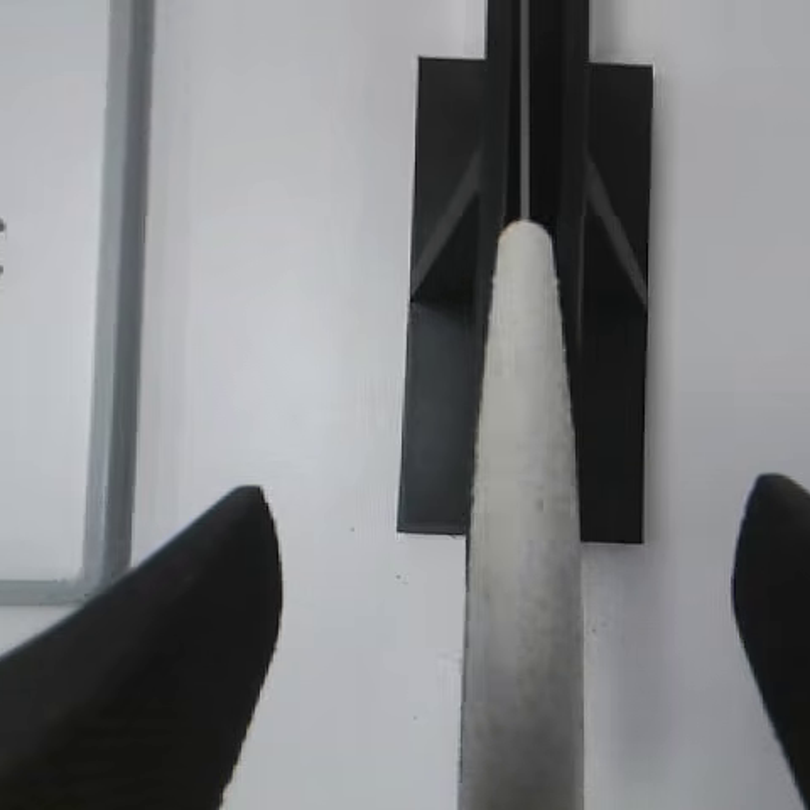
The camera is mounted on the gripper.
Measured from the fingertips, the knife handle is 8 mm away.
